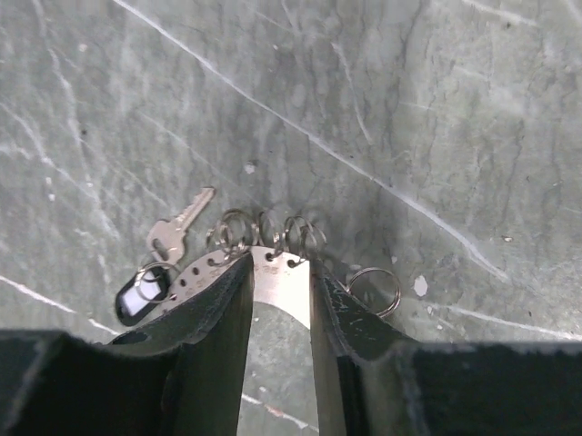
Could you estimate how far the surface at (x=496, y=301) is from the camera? Its depth is about 6.0 in.
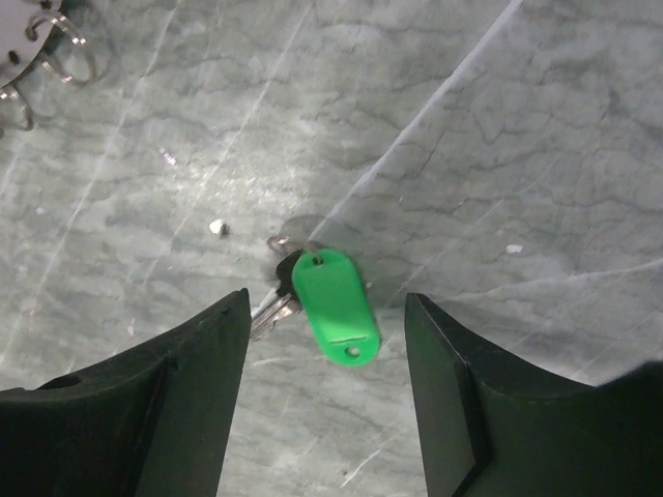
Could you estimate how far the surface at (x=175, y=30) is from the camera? Its depth is about 5.3 in.
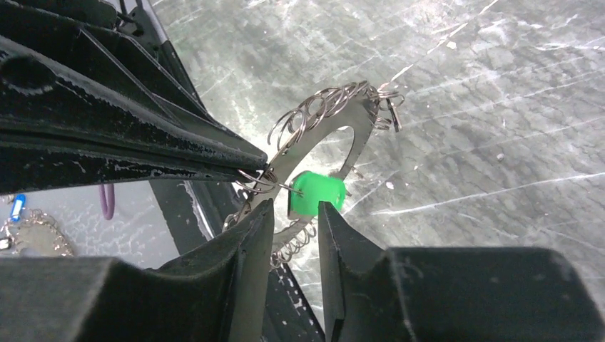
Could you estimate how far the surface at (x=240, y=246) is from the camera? Its depth is about 3.5 in.
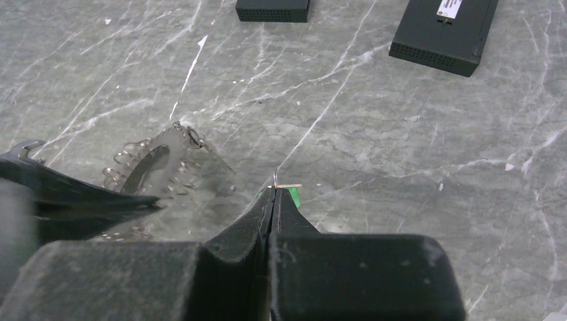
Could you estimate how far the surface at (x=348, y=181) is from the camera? Its depth is about 12.6 in.
